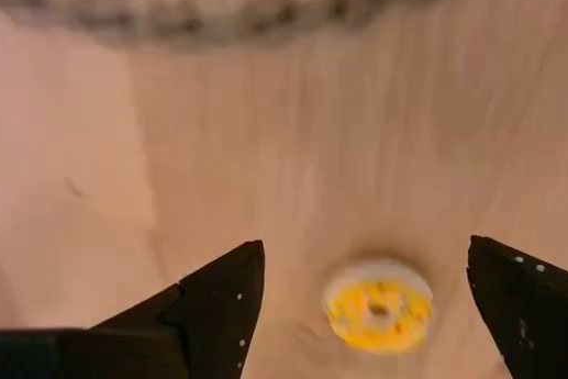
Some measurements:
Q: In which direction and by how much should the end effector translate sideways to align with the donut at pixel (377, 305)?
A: 1.2 cm to the right
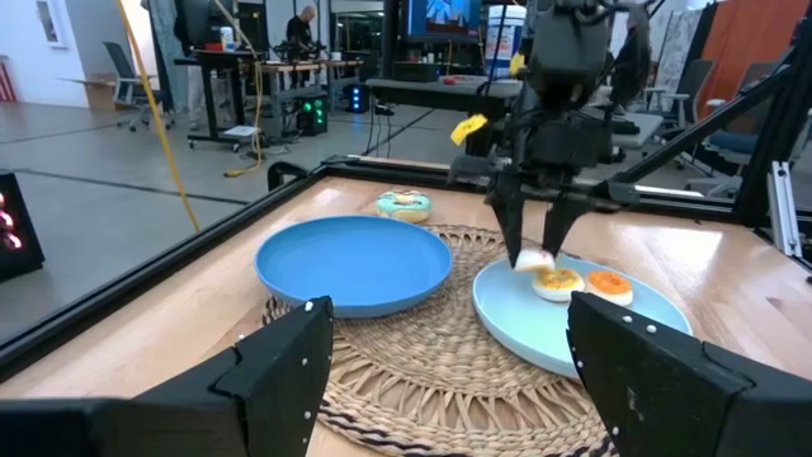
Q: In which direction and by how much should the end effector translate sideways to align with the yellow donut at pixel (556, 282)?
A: 13.2 cm to the right
